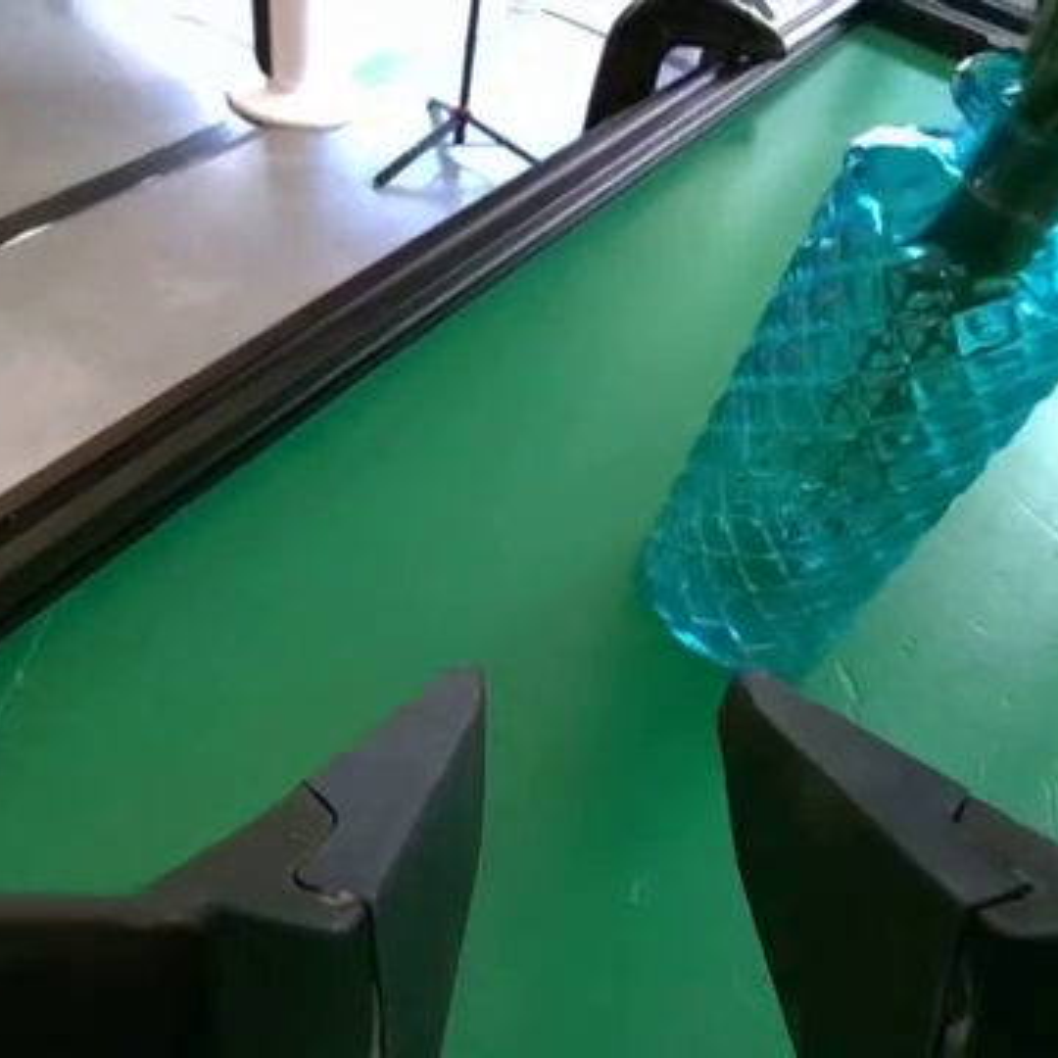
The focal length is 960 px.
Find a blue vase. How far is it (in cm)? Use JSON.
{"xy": [959, 280], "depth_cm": 15.0}
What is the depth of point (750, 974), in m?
0.190
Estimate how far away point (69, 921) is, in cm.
3.5
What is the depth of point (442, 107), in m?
2.448
